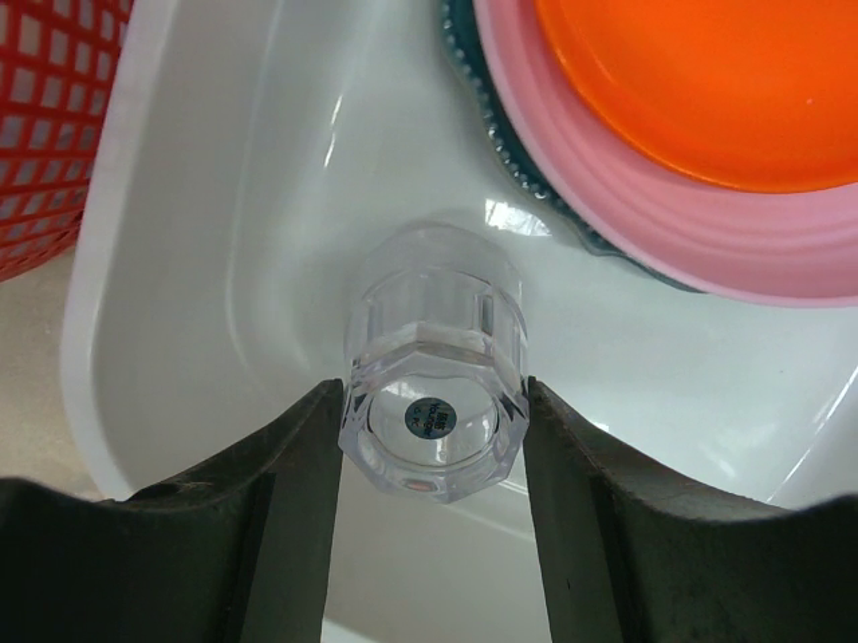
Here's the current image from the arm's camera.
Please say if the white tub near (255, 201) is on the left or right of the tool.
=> left
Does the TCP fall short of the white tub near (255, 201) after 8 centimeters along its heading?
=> No.
